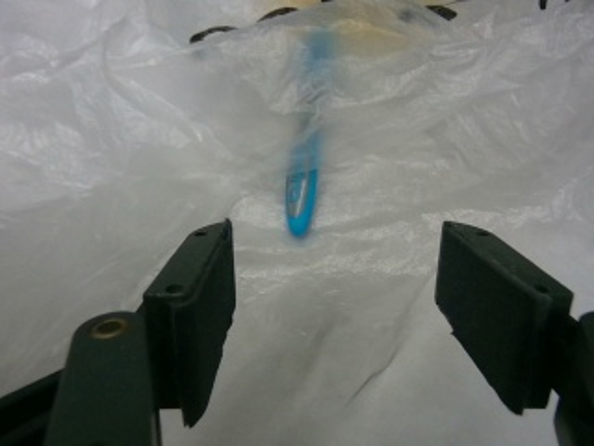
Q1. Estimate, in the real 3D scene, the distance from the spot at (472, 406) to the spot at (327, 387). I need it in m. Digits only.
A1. 0.048

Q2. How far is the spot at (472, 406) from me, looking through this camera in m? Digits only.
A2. 0.131

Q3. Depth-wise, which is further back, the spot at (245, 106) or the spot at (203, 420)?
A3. spot at (245, 106)

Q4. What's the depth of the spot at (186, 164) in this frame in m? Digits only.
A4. 0.177

